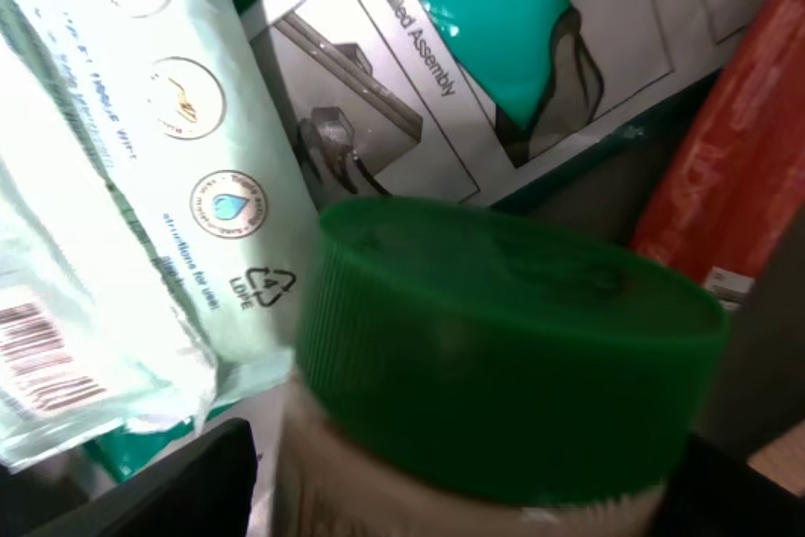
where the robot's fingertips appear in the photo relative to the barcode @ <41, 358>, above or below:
Below.
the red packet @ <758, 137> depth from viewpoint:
10 cm.
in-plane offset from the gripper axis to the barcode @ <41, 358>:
Left 7 cm and up 2 cm.
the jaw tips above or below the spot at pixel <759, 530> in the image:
Above.
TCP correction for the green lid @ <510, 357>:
Right 1 cm and up 4 cm.
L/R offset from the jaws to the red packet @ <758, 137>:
Right 6 cm.
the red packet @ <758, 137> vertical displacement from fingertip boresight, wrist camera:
Up 5 cm.
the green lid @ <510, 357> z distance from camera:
6 cm.
